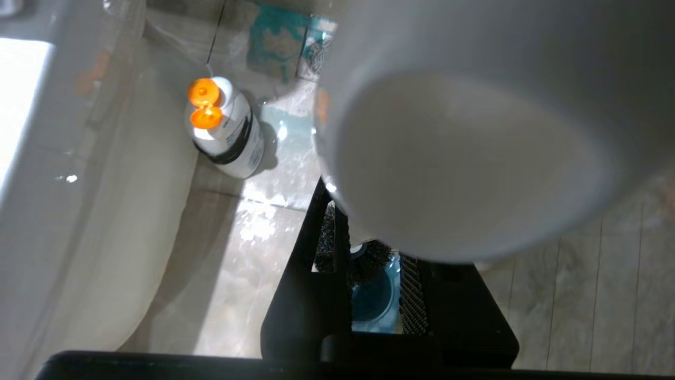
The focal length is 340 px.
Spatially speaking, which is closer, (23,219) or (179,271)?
(23,219)

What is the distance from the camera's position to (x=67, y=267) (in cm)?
27.5

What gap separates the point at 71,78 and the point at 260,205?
406 millimetres

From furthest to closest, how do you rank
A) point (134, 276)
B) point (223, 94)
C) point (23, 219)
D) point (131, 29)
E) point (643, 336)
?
point (643, 336), point (134, 276), point (223, 94), point (131, 29), point (23, 219)

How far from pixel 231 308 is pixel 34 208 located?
1.341 feet

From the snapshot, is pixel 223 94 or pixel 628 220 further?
pixel 628 220

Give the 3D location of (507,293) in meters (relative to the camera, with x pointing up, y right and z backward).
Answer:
(-0.184, 0.303, -0.608)

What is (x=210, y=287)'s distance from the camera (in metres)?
0.574

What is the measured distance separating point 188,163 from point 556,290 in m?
0.696

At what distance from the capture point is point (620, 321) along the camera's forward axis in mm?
627

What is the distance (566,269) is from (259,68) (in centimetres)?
68.6

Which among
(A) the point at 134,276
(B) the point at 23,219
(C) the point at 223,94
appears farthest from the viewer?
(A) the point at 134,276

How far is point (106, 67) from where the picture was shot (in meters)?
0.246

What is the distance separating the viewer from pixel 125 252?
46.4 cm

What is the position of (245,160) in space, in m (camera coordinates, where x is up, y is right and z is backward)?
(0.046, -0.139, -0.513)

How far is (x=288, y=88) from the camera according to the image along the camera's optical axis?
639 millimetres

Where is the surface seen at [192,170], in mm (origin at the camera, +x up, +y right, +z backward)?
(36, -252, -592)

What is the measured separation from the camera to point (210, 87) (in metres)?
0.352

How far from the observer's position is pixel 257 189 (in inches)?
23.88

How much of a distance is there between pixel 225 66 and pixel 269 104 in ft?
0.357

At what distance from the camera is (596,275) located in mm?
637

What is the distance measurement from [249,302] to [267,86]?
388 mm

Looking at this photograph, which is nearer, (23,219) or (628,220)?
(23,219)
